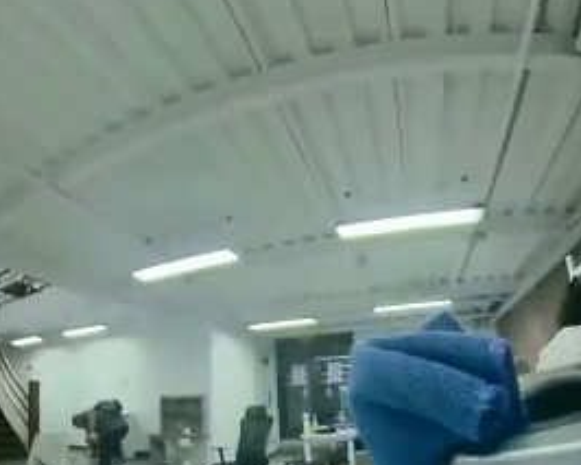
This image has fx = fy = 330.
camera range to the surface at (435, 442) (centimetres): 10
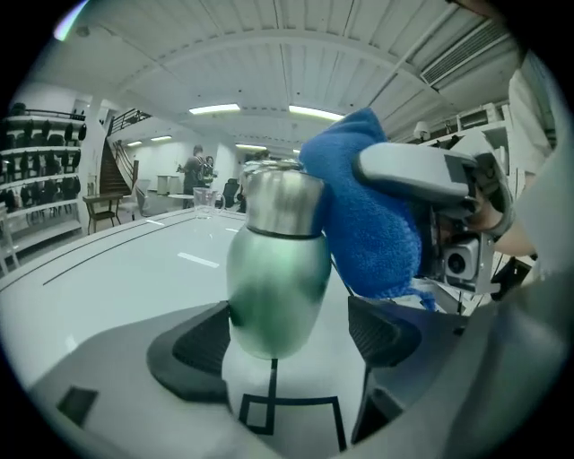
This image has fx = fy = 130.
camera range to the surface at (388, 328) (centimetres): 7
